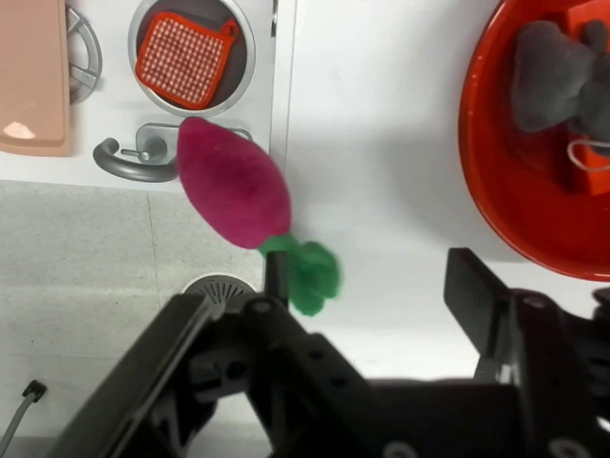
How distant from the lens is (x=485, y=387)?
0.318 feet

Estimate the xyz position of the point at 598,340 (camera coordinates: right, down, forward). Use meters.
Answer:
(0.073, 0.028, 0.119)

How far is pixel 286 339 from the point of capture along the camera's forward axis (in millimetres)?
102

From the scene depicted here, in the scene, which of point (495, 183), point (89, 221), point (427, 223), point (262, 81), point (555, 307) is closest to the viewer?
point (555, 307)

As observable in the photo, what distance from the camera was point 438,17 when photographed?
230mm

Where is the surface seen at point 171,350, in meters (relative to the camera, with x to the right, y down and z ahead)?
(-0.029, 0.027, 0.102)

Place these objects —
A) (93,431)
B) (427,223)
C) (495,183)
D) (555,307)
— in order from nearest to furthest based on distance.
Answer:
(93,431)
(555,307)
(495,183)
(427,223)

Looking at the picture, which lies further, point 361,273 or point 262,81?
point 262,81

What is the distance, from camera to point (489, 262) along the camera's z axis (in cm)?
27.8

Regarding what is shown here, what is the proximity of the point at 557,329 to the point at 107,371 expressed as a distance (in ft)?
4.735

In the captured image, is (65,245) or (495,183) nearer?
(495,183)

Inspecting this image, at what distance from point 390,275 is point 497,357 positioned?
0.149m

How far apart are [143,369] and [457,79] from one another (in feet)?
0.689

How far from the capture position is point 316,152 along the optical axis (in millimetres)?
255

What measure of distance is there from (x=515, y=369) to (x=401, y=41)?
0.601 ft

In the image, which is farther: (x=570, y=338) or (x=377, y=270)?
(x=377, y=270)

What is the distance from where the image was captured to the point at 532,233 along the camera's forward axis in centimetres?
22.0

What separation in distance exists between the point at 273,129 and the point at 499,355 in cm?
16.2

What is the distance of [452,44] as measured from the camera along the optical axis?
234 mm

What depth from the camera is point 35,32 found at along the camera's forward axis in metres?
0.553

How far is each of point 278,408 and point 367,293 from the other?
0.191m

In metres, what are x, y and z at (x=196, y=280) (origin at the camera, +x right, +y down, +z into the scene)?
(-0.291, 0.138, 1.234)

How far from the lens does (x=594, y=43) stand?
0.663 feet
